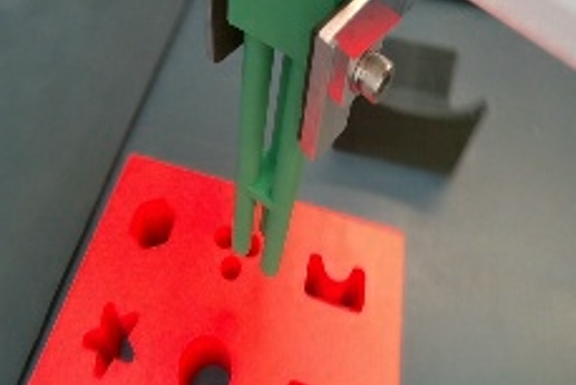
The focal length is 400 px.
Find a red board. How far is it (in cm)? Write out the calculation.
Location: (159, 295)
Edge pixels: (59, 319), (401, 319)
Size in the image = 401 - 59 = 342 px
Physical size ≈ 23.6 cm
Distance from the camera = focal length × physical size / size in the image = 400 × 23.6 / 342 = 27.6 cm
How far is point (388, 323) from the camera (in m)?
0.268
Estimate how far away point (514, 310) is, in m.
0.323
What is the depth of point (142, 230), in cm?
32.5
